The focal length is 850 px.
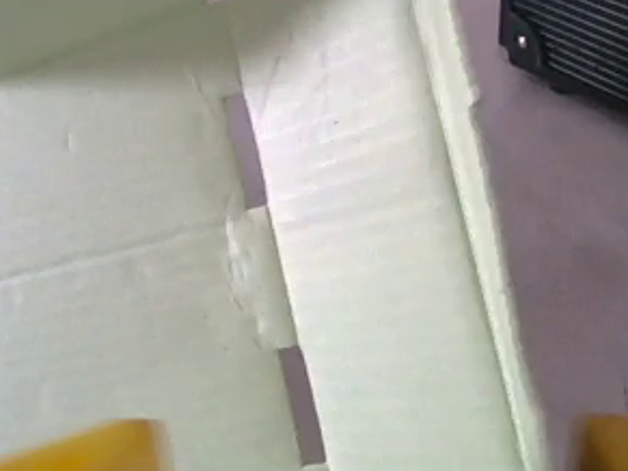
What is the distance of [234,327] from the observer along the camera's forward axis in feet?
0.504

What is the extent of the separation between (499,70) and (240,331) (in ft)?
1.133

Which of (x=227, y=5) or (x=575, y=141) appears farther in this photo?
(x=575, y=141)

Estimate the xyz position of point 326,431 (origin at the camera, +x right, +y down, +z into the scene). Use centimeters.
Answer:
(0.2, 3.2, 14.7)

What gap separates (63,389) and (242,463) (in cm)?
4.0

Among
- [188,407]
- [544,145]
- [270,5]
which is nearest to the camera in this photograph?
[270,5]

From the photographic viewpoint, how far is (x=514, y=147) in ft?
1.337

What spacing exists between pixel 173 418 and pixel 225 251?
3.2cm

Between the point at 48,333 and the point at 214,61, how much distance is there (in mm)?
63

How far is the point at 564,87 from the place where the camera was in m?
0.419

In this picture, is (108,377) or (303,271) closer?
(303,271)

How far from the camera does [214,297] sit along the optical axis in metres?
0.155

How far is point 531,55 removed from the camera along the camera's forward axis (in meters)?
0.422

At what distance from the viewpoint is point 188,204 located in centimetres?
15.6

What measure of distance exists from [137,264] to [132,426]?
0.073m

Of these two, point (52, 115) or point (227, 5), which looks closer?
point (227, 5)

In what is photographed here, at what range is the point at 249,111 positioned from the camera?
14.7 centimetres

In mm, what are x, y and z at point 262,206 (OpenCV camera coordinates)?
(-9, -5, 149)

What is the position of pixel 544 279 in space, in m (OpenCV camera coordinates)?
(0.093, 0.018, 0.340)

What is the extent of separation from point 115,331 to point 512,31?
32.1 cm

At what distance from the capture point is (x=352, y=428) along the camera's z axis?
0.468ft

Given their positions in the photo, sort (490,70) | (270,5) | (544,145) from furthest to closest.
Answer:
(490,70), (544,145), (270,5)

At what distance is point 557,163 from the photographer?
15.58 inches
